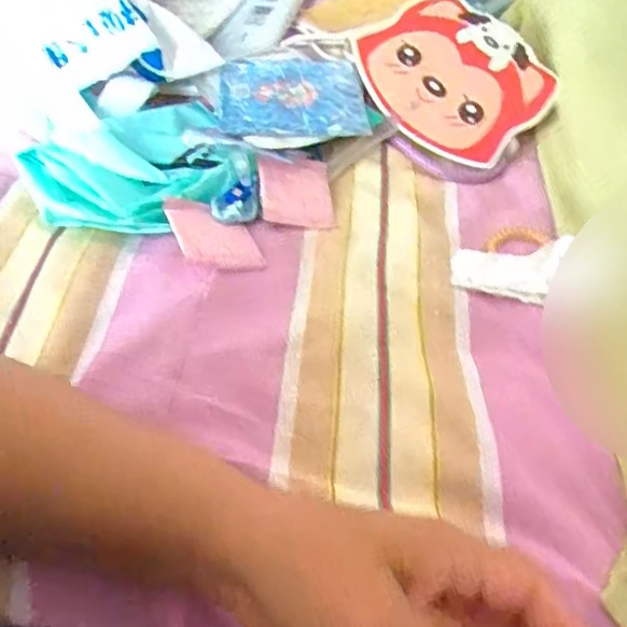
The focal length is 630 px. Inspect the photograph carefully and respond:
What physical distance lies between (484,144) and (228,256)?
257mm

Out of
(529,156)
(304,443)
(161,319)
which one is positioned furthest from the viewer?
(529,156)

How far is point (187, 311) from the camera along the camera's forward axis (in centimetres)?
39.8

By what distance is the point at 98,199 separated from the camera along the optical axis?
460mm

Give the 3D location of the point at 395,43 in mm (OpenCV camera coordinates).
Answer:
(74, -242, 569)

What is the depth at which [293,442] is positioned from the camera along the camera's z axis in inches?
13.34

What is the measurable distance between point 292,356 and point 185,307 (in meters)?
0.080

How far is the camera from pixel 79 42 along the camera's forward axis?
1.714 feet

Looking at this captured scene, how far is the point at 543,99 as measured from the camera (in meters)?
0.560

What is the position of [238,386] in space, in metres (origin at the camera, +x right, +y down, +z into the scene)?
(-0.042, 0.041, 0.359)

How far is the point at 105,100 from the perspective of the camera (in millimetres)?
572

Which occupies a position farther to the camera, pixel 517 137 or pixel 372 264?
pixel 517 137

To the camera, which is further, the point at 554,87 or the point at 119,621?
the point at 554,87

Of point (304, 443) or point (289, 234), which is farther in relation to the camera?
point (289, 234)

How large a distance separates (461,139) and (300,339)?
271 millimetres

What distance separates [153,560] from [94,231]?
0.265 metres

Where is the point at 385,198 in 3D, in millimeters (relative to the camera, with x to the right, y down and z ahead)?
(55, -88, 488)

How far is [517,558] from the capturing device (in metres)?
0.232

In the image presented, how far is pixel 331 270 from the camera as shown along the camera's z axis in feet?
1.422

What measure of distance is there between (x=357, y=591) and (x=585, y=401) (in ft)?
0.804

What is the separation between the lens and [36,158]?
0.503 metres

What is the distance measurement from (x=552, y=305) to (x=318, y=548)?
10.71 inches

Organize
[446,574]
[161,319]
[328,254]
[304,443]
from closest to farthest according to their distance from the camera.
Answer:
[446,574] < [304,443] < [161,319] < [328,254]
